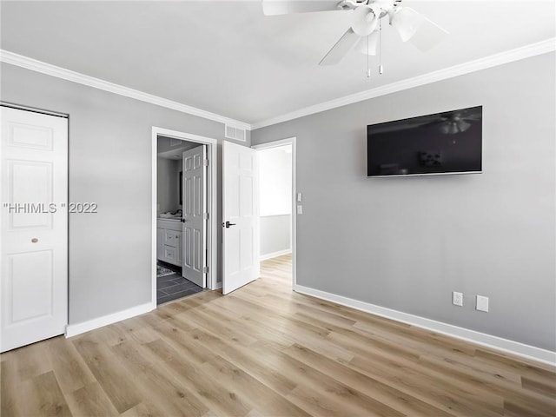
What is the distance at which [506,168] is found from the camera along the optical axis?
2291 millimetres

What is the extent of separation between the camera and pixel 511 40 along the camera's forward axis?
6.80ft

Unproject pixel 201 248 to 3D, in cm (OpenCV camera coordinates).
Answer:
(-116, 61, 395)

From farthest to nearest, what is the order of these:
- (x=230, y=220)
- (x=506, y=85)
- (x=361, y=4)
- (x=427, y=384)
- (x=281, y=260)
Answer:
(x=281, y=260) → (x=230, y=220) → (x=506, y=85) → (x=427, y=384) → (x=361, y=4)

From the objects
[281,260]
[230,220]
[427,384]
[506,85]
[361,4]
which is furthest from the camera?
[281,260]

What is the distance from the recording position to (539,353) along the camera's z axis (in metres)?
2.16

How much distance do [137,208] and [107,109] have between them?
3.64 ft

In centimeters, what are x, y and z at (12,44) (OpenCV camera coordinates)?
(-211, -130, 208)

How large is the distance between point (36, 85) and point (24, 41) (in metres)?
0.43

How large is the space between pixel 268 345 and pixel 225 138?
2929mm

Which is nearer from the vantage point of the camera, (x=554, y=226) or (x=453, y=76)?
(x=554, y=226)

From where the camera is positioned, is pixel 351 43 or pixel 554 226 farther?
pixel 554 226

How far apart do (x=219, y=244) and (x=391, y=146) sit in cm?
270

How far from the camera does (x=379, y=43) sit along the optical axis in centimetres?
208

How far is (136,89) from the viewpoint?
2.92 metres

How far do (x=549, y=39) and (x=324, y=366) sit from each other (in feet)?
10.3

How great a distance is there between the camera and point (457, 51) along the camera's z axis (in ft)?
7.29

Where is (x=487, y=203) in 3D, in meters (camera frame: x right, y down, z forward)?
(1.90, -0.04, 2.37)

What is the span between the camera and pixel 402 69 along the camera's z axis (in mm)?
2525

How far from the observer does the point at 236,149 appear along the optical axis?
12.5 feet

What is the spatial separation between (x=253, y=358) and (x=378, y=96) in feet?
9.75

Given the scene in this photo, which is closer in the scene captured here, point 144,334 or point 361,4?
point 361,4

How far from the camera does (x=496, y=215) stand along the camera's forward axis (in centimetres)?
234
